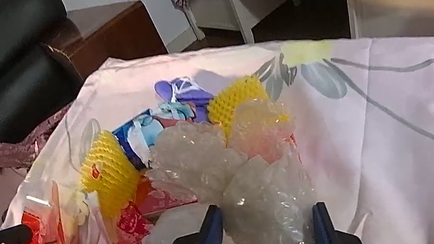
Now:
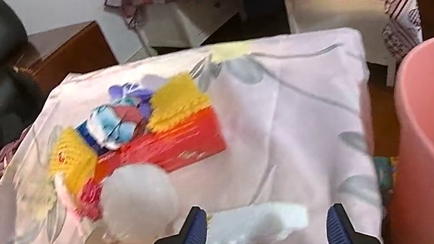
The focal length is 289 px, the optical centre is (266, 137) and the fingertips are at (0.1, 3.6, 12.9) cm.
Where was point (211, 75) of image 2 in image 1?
[283, 81]
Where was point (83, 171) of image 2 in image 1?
[122, 192]
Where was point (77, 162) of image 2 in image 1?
[115, 180]
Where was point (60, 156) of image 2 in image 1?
[94, 168]
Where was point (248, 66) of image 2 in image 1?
[329, 75]
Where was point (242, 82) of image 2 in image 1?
[323, 96]
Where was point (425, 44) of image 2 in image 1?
out of view
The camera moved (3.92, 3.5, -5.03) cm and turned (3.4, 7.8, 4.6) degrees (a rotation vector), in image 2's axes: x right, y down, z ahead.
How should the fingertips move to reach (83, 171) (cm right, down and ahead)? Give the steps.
Match in image 1: (122, 192)
Lens distortion: noticeable, but triangulation still works here
Without the rotation = (122, 192) rotated by (-3.4, -7.8, -4.6) degrees = (73, 230)
Parallax in y = 230 - 171 = 59 px
Pixels from centre = 230 - 137 = 93 px
Depth = (focal length * move down - pixels from centre * move ahead) / parallax = (289 * 3.5 - 93 * (-5.03)) / 59 = (1011.5 - (-467.79)) / 59 = 1479.29 / 59 = 25.1 cm
Right of the camera: about -18.6 cm
Down from the camera: about 3.4 cm
Offset = (right, down, depth) - fingertips = (-18.6, 3.4, 25.1) - (0.1, 3.6, 12.9) = (-18.7, -0.2, 12.2) cm
If I closed now, would that point be between the fingertips? no
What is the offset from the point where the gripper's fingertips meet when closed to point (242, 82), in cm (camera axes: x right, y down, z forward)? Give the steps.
Match in image 1: (323, 96)
Lens distortion: small
Without the rotation = (323, 96) rotated by (-3.4, -7.8, -4.6) degrees = (280, 111)
Parallax in x = 280 - 242 = 38 px
Pixels from centre = 280 - 266 = 14 px
Depth = (focal length * move right - pixels from centre * move ahead) / parallax = (289 * 3.92 - 14 * (-5.03)) / 38 = (1132.88 - (-70.42)) / 38 = 1203.3 / 38 = 31.7 cm
Right of the camera = (x - centre x) * depth / focal length = (242 - 266) * 31.7 / 289 = -2.6 cm
Down from the camera = (y - centre y) * depth / focal length = (82 - 137) * 31.7 / 289 = -6.0 cm
Offset = (right, down, depth) - fingertips = (-2.6, -6.0, 31.7) - (0.1, 3.6, 12.9) = (-2.7, -9.6, 18.8) cm
If I closed now, would that point be between the fingertips? no
